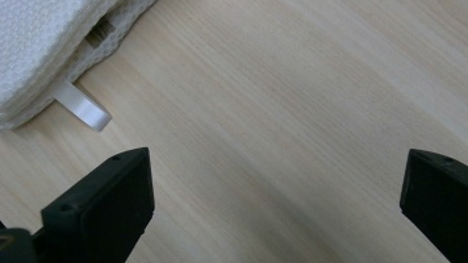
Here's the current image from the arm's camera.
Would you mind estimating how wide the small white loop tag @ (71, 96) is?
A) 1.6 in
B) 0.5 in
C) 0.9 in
B
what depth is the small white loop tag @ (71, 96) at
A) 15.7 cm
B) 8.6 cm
A
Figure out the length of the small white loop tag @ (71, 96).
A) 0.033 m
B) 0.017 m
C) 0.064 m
A
